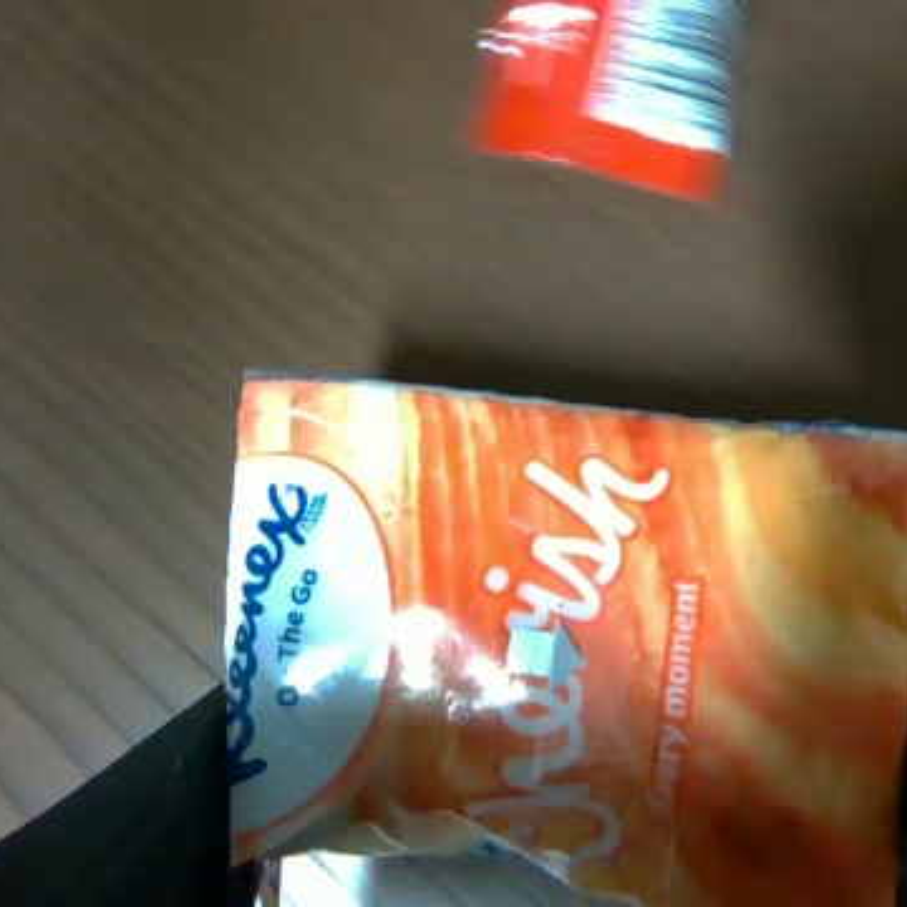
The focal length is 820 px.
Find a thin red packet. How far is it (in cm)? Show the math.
Location: (608, 86)
Edge pixels: (485, 76), (728, 102)
Size in pixels = √((728 − 485)² + (102 − 76)²) = 244 px
True size ≈ 3.7 cm
Depth = focal length × true size ÷ size in pixels = 820 × 3.7 ÷ 244 = 12.4 cm
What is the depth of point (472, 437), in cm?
7.5
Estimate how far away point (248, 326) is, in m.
0.124
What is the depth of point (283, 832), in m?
0.073
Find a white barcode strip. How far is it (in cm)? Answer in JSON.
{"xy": [658, 96], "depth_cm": 11.7}
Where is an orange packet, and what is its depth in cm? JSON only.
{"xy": [568, 605], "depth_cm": 7.2}
